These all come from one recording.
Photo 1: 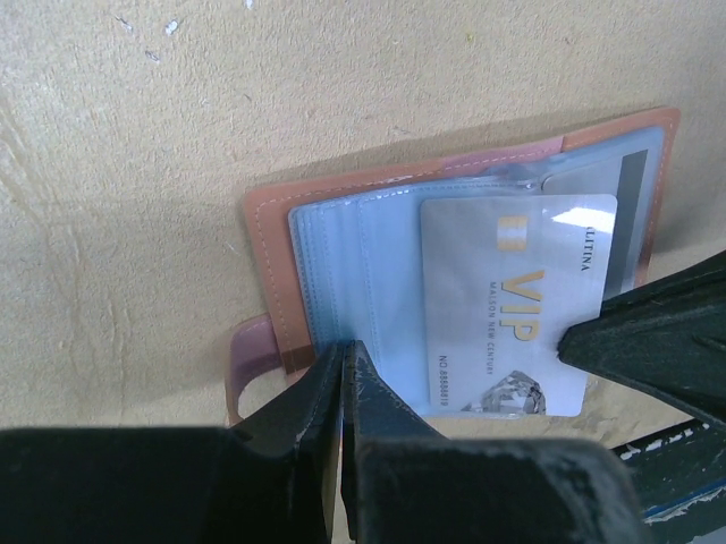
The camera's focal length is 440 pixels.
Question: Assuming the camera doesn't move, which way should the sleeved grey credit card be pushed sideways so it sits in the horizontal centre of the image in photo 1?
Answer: left

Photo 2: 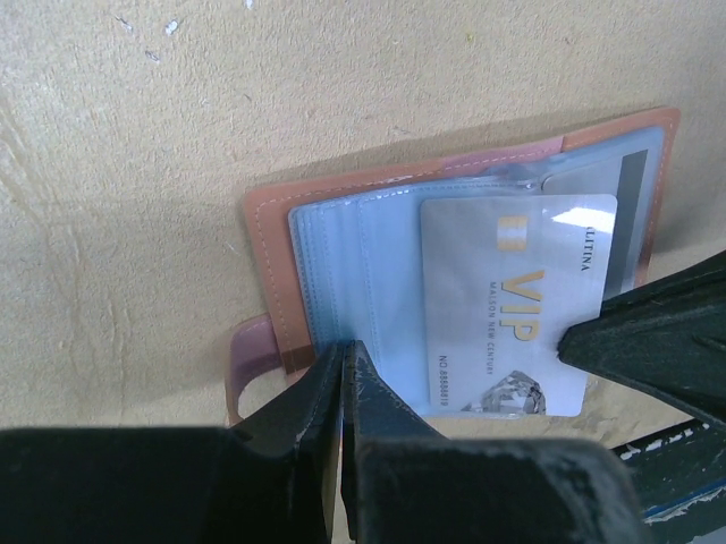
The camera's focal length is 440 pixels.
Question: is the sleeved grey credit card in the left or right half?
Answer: right

